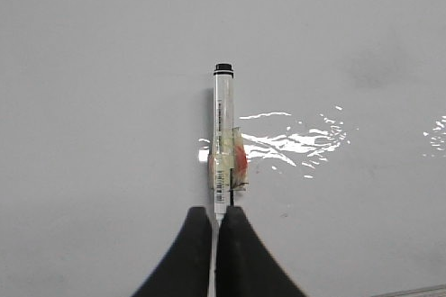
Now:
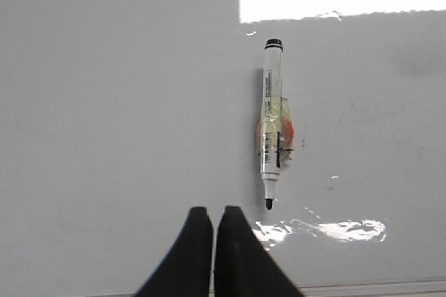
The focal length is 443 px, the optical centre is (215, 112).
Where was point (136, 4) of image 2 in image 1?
[65, 16]
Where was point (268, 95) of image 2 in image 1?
[219, 129]
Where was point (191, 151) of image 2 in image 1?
[140, 188]
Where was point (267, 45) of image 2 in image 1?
[216, 71]
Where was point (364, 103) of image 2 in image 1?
[318, 122]
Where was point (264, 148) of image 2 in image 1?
[217, 186]
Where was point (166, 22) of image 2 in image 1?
[101, 39]
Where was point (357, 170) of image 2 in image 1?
[310, 194]
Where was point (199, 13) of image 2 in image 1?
[139, 26]
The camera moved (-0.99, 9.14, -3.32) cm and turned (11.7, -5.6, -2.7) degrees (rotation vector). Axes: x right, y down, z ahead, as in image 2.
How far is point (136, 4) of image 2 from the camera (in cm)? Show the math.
Same point in image 1: (65, 16)
Lens distortion: small
Corrected for the turn = (65, 16) rotated by (-11.7, 5.6, 2.7) degrees = (117, 104)
Disparity in y = 104 − 4 = 100 px
Pixels from centre = 104 − 112 = -8 px
Depth = (focal length × move down − pixels from centre × move ahead) / disparity = (443 × 9.14 − (-8) × (-3.32)) / 100 = (4049.02 − 26.56) / 100 = 4022.46 / 100 = 40.2 cm
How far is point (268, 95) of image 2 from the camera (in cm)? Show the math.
Same point in image 1: (219, 129)
Lens distortion: small
Corrected for the turn = (219, 129) rotated by (-11.7, 5.6, 2.7) degrees = (260, 223)
Disparity in y = 223 − 95 = 128 px
Pixels from centre = 223 − 112 = 111 px
Depth = (focal length × move down − pixels from centre × move ahead) / disparity = (443 × 9.14 − 111 × (-3.32)) / 128 = (4049.02 − (-368.52)) / 128 = 4417.54 / 128 = 34.5 cm
